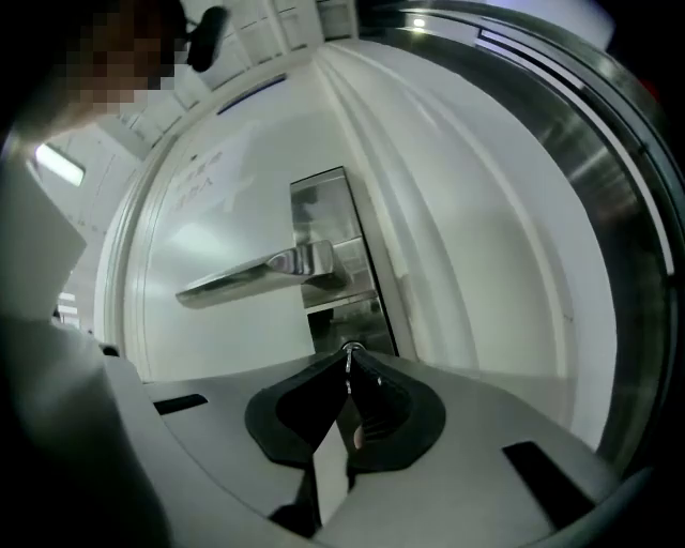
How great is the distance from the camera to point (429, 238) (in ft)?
0.349

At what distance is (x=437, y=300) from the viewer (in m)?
0.098

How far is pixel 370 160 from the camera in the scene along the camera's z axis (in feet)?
0.435

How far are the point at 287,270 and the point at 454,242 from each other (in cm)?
11.1

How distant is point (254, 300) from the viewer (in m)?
0.160

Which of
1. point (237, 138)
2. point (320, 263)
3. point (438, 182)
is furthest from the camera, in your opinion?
point (237, 138)

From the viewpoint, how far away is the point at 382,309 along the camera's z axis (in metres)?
0.126

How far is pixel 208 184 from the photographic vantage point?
22.9cm

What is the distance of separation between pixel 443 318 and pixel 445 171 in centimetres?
11.6

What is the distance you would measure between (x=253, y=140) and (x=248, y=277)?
316 millimetres

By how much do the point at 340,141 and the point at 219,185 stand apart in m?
0.216

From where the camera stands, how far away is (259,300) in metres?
0.159

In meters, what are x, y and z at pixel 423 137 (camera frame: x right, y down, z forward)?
(0.073, -0.128, 0.118)

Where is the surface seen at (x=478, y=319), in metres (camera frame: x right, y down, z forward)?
(0.089, 0.031, 0.088)

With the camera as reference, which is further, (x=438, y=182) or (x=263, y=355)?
(x=263, y=355)

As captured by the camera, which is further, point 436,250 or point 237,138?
point 237,138

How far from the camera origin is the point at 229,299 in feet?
0.331
